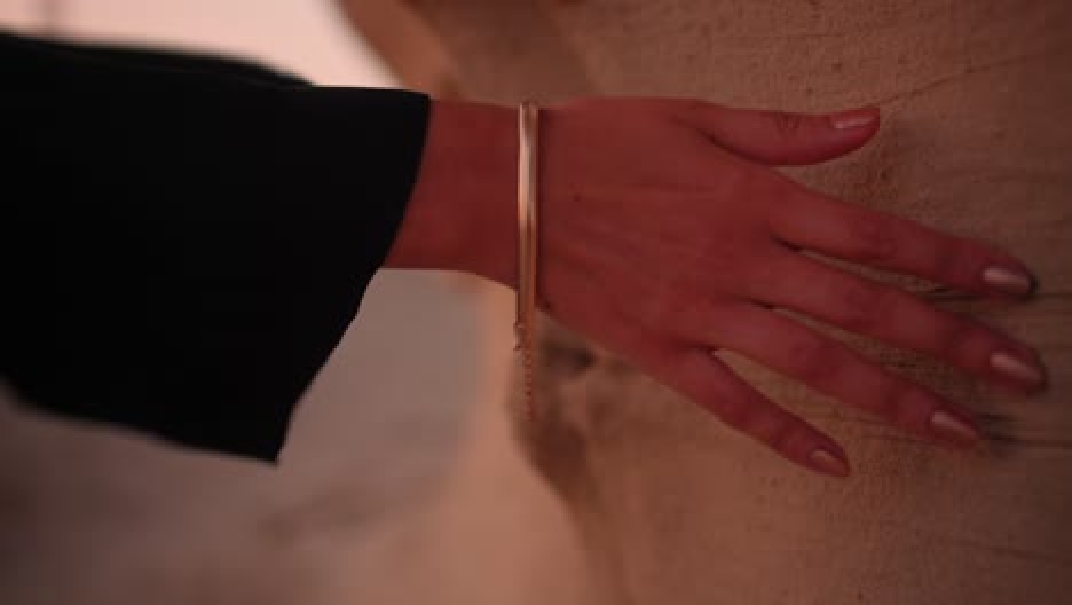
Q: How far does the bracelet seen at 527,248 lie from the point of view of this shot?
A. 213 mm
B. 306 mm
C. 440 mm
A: C
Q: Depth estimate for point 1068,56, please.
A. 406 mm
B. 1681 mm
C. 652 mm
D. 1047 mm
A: A
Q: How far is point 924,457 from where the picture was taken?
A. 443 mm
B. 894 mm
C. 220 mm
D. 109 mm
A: A
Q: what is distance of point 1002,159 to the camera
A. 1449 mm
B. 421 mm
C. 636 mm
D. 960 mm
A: B
